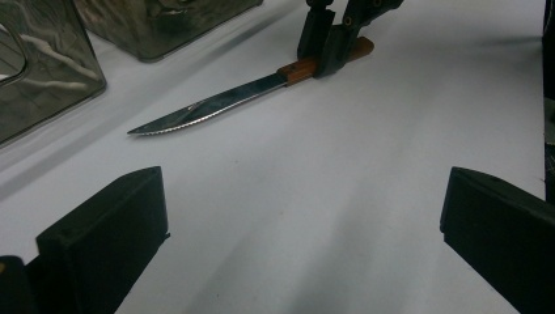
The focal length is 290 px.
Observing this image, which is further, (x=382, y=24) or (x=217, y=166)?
(x=382, y=24)

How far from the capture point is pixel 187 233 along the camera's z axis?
0.14 meters

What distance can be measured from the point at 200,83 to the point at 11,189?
120 mm

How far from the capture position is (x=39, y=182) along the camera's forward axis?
141 mm

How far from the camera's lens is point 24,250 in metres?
0.12

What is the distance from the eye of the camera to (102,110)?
0.573 feet

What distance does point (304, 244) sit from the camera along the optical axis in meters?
0.14

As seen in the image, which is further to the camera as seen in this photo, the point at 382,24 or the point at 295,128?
the point at 382,24

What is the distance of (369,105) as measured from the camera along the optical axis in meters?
0.21

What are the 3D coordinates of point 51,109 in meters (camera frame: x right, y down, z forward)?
(-0.130, -0.027, 0.161)

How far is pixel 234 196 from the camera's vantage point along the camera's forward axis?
0.491ft

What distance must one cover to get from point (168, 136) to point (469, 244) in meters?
0.15

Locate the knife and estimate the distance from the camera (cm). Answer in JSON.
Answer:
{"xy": [216, 104], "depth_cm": 18.7}

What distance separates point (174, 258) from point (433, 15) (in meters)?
0.36

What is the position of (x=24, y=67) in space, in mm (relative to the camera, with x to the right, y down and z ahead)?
(-126, -45, 140)

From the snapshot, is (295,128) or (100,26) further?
(100,26)

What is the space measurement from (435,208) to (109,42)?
0.25 m

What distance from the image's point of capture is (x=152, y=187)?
0.252 ft
